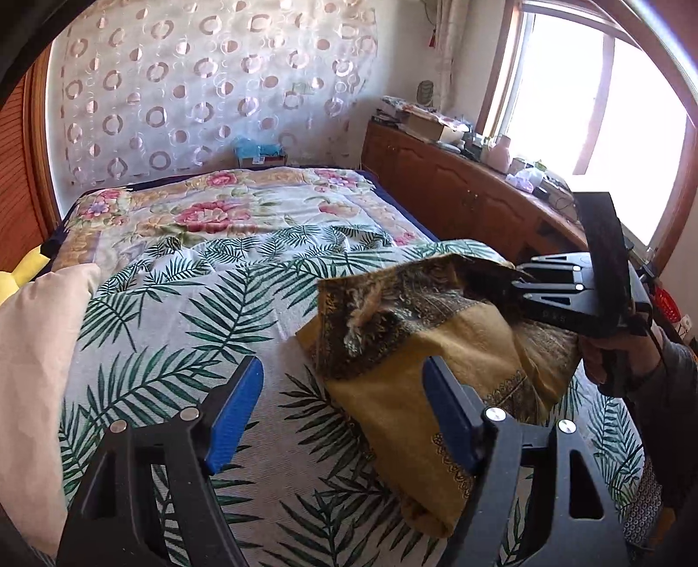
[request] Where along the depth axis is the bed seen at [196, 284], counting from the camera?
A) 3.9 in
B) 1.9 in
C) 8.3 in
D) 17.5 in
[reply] C) 8.3 in
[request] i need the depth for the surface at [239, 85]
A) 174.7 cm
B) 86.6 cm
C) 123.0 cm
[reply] C) 123.0 cm
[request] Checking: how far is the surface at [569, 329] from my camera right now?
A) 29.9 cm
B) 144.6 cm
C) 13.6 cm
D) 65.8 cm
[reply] C) 13.6 cm
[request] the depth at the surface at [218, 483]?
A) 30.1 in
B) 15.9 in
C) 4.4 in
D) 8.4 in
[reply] C) 4.4 in
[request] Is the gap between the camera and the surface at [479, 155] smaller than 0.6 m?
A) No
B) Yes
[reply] A) No
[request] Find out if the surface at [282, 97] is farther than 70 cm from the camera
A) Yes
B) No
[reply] A) Yes
